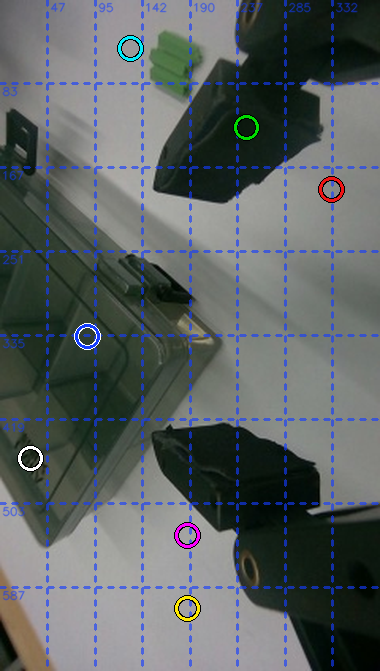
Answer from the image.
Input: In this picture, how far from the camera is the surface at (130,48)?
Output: ~17.4 centimeters
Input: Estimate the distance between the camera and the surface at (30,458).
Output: ~17.4 centimeters
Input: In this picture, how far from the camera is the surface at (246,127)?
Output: ~7.7 centimeters
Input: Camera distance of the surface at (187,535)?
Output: ~17.9 centimeters
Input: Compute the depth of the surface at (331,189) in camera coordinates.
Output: ~12.7 centimeters
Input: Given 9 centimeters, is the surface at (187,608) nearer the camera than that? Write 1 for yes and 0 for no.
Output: 0
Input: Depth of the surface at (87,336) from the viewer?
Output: ~14.4 centimeters
